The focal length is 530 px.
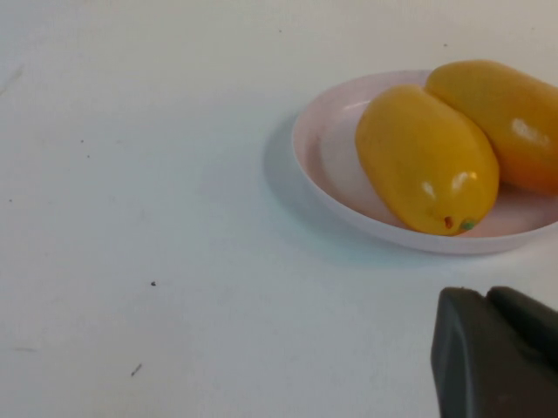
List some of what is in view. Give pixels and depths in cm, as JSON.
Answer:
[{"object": "pink plate", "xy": [305, 148], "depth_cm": 34.7}]

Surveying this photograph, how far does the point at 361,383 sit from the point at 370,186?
0.133 metres

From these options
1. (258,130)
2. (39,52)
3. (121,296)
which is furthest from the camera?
(39,52)

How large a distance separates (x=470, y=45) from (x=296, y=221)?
0.274 metres

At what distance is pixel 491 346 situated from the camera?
0.088m

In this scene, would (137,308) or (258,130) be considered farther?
(258,130)

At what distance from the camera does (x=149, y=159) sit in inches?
13.96

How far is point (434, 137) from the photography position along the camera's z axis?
0.879 feet

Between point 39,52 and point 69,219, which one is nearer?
point 69,219

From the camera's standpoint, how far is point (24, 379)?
0.236m

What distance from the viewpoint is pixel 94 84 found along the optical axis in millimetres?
429

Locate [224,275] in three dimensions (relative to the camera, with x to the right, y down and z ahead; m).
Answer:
(-0.027, 0.029, 0.278)

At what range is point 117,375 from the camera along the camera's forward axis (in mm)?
237

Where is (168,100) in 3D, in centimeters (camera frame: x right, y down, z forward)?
(-8.3, -9.3, 41.0)

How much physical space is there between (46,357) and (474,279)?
8.34 inches

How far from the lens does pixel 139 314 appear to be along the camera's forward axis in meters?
0.261

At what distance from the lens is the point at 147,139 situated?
372mm

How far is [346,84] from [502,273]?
7.03 inches
